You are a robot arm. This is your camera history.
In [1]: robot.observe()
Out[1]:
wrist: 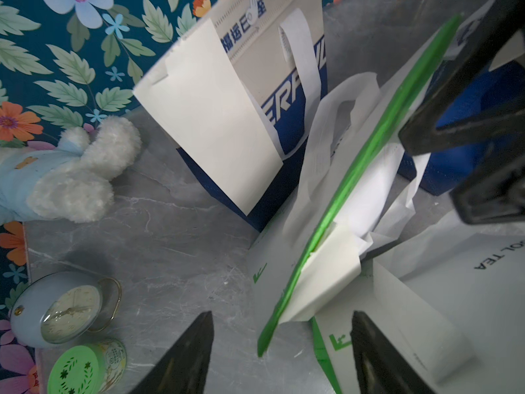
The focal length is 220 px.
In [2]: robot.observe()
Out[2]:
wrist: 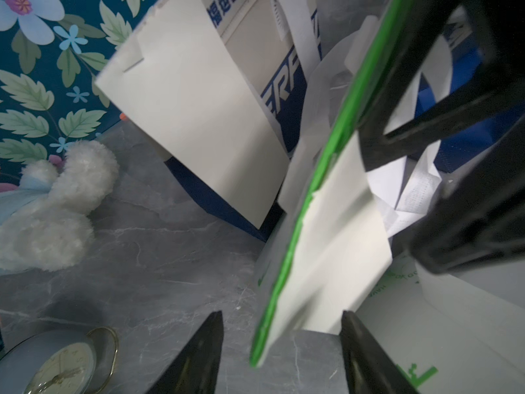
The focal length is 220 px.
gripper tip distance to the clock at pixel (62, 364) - 33.2 cm
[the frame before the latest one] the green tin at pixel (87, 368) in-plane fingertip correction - left by 25.8 cm and down by 22.6 cm
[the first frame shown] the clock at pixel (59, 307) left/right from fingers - left by 29.9 cm
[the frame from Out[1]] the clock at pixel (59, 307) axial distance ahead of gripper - 13.7 cm
